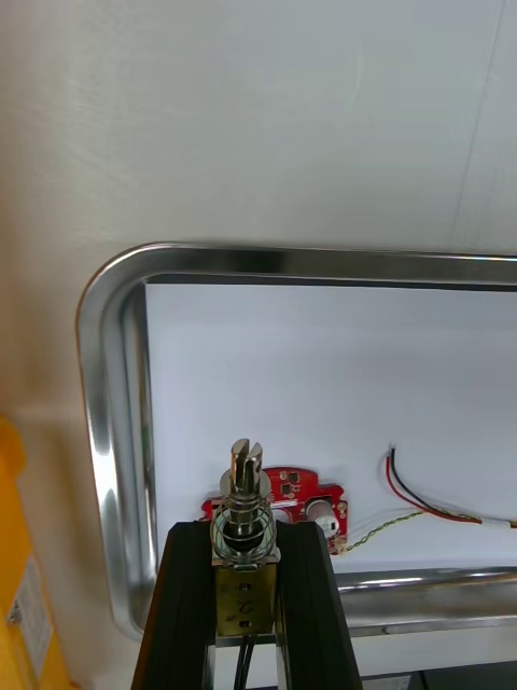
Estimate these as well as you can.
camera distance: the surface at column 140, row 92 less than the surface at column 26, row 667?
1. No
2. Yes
2
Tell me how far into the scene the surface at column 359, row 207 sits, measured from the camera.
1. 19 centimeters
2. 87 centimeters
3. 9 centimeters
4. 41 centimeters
1
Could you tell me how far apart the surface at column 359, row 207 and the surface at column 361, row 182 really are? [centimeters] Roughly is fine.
1 centimeter
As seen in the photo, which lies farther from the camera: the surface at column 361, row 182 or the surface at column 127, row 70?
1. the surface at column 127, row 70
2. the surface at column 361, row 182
2
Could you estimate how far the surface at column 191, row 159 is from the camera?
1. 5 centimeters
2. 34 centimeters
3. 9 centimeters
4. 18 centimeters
4
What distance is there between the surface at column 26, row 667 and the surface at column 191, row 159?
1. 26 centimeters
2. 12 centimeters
1
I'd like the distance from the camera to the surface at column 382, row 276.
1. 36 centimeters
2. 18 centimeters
2
